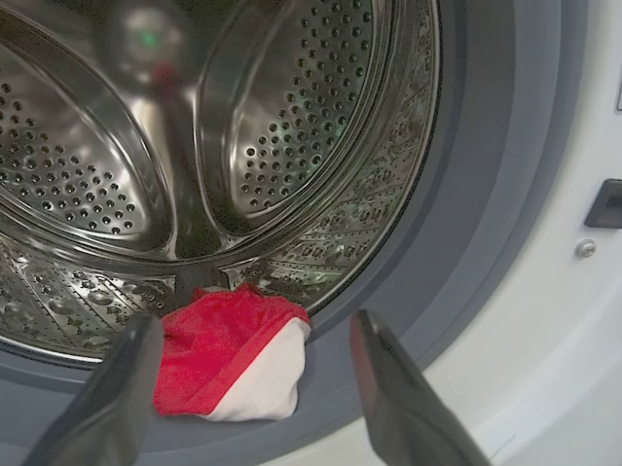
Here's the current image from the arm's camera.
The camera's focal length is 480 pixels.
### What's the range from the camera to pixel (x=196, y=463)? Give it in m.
Pixel (x=196, y=463) sits about 0.230 m away.

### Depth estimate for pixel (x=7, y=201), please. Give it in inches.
19.9 in.

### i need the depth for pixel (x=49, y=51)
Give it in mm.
Somewhere near 448 mm.

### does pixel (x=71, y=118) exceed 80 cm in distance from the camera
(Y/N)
N

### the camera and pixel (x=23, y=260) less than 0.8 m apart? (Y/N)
Y

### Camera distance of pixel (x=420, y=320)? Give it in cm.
That's 22.0 cm.

